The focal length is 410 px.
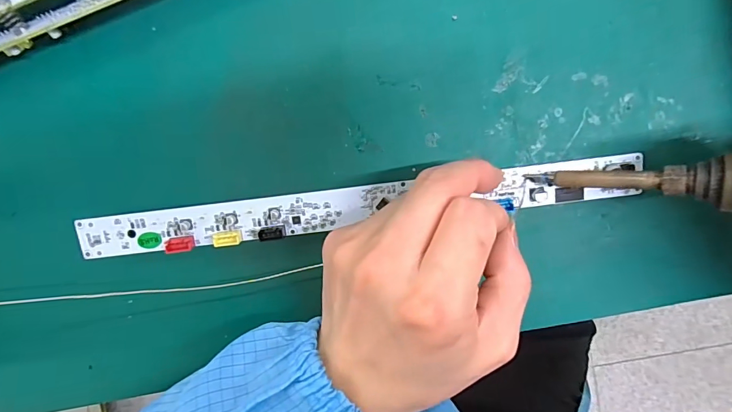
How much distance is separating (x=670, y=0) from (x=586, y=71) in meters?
0.054

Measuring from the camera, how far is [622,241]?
22.5 centimetres

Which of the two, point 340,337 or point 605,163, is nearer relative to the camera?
point 340,337

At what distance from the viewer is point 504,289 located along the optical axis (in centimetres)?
17.9

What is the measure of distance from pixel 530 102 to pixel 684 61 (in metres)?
0.081

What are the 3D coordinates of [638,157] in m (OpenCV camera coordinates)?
(0.138, -0.024, 0.209)

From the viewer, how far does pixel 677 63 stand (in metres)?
0.213

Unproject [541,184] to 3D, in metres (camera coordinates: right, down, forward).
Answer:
(0.090, -0.011, 0.211)

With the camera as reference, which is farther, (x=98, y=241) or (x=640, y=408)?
(x=640, y=408)

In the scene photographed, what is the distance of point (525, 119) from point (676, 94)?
7.8cm

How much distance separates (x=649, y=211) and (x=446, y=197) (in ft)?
0.437

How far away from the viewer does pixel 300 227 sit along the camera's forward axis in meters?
0.215

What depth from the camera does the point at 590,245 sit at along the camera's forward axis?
224mm

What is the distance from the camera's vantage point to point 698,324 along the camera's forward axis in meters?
0.957

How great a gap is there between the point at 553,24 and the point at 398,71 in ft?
0.270

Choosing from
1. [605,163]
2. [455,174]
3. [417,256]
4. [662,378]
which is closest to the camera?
[417,256]

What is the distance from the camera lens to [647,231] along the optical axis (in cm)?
22.4

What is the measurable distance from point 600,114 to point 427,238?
0.426 ft

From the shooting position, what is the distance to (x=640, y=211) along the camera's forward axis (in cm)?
22.3

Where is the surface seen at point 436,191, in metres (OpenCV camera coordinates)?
(0.029, -0.006, 0.167)

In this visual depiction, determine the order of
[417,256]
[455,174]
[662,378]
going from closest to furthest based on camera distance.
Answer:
1. [417,256]
2. [455,174]
3. [662,378]

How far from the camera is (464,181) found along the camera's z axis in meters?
0.176

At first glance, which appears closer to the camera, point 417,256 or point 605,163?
point 417,256
